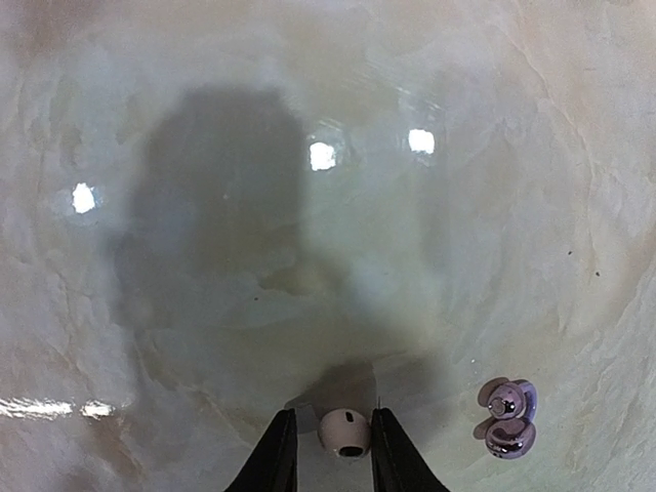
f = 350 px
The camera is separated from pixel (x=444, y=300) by 9 cm.
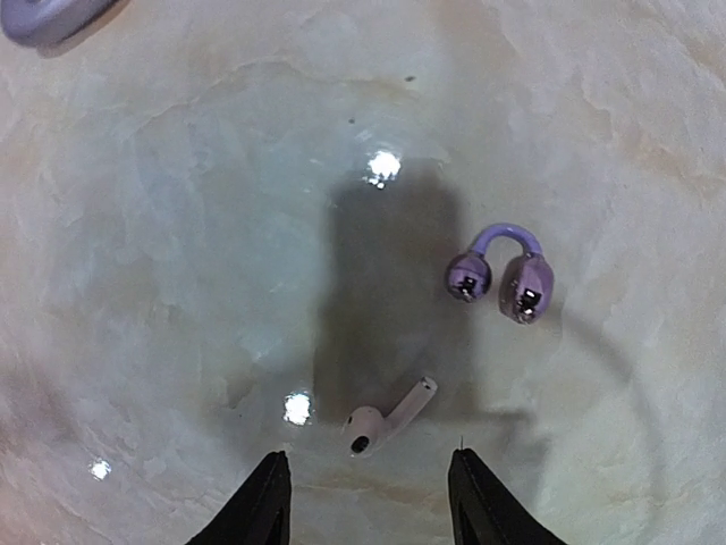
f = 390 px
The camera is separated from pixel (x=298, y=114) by 10 cm.
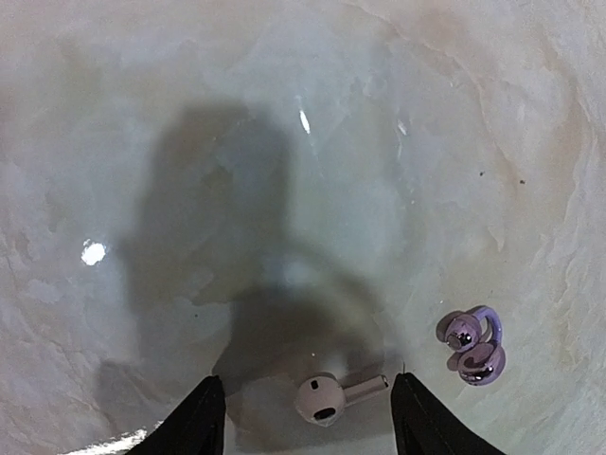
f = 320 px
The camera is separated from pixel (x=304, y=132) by 8 cm.
